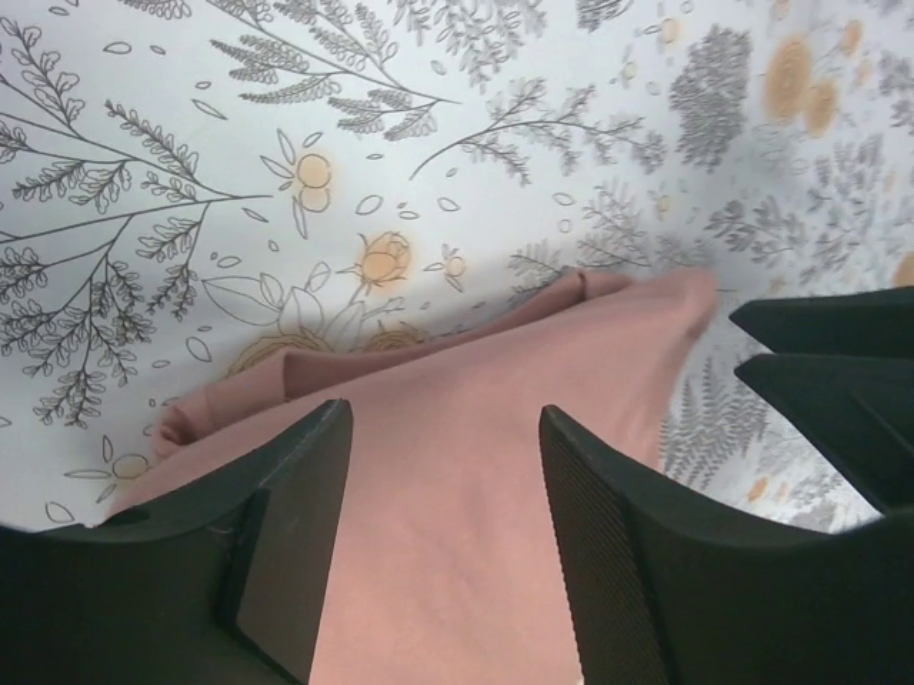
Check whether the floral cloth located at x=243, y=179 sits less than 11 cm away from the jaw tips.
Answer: Yep
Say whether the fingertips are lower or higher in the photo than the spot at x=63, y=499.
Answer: Higher
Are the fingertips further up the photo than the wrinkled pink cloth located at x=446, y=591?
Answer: Yep
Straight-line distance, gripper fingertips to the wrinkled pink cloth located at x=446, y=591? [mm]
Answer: 108 mm
